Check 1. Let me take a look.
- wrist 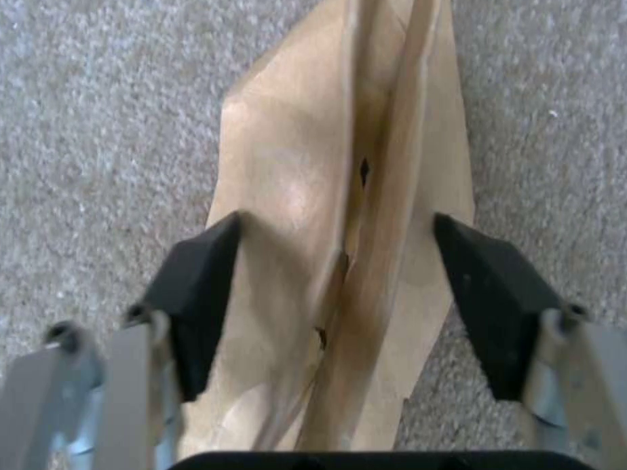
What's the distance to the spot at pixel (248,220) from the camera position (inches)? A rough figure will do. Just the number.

6

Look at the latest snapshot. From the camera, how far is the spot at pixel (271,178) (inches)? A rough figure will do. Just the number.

5

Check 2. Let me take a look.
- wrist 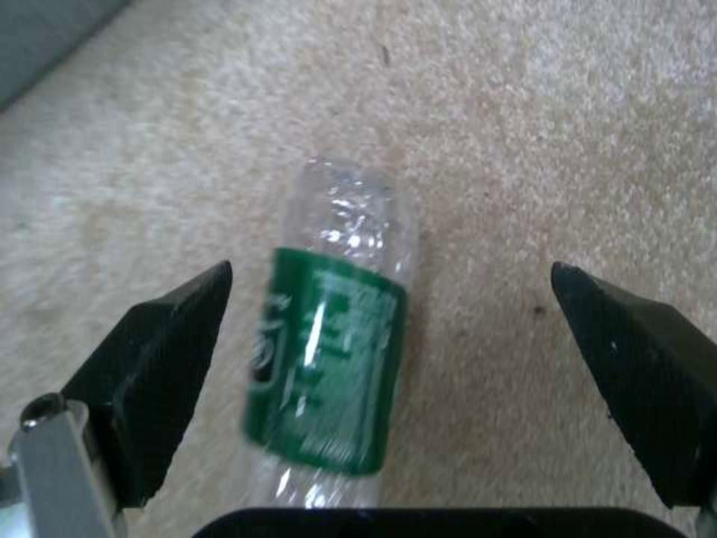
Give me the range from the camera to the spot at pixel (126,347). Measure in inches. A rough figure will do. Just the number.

3

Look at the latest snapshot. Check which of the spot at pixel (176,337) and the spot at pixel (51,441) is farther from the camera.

spot at pixel (176,337)

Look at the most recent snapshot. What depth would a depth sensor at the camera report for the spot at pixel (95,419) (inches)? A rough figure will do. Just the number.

3

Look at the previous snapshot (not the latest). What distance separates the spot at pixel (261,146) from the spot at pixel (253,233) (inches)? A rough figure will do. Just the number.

1

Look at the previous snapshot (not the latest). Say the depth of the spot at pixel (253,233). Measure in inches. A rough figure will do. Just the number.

5

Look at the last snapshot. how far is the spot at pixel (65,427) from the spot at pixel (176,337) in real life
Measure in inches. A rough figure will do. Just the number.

1

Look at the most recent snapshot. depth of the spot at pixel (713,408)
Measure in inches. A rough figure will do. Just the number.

3

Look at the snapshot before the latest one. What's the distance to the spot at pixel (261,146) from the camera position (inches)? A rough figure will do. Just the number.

5

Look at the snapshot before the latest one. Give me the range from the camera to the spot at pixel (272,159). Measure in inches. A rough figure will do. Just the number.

5

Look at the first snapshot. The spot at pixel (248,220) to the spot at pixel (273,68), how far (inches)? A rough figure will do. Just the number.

2

